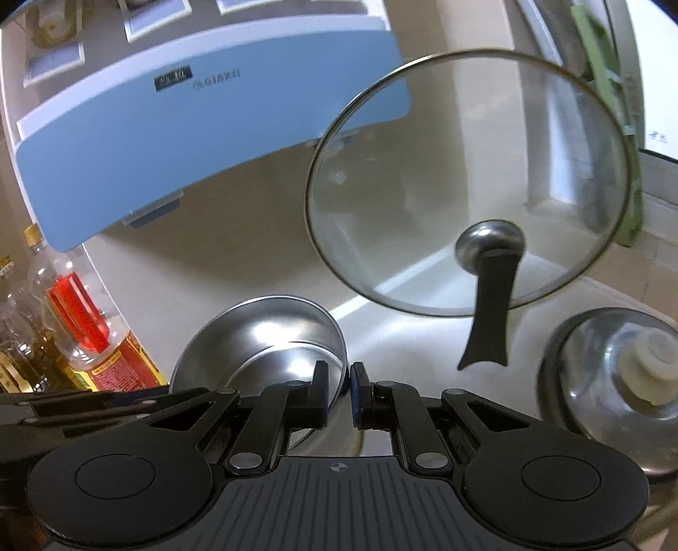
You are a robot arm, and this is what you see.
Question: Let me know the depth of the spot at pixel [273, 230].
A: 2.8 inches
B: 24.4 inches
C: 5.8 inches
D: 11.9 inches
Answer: D: 11.9 inches

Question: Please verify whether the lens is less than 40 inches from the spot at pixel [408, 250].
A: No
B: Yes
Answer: B: Yes

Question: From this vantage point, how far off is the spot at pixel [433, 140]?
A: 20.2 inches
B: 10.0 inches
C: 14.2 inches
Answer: C: 14.2 inches

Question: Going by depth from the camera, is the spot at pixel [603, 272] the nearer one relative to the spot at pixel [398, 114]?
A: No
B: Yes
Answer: A: No

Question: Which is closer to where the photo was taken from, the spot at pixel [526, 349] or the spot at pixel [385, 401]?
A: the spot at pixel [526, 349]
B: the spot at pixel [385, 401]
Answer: B: the spot at pixel [385, 401]

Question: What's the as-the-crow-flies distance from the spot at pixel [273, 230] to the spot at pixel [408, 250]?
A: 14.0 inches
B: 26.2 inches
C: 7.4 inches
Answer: C: 7.4 inches

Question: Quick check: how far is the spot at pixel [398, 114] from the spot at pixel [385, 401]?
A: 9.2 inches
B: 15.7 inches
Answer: A: 9.2 inches

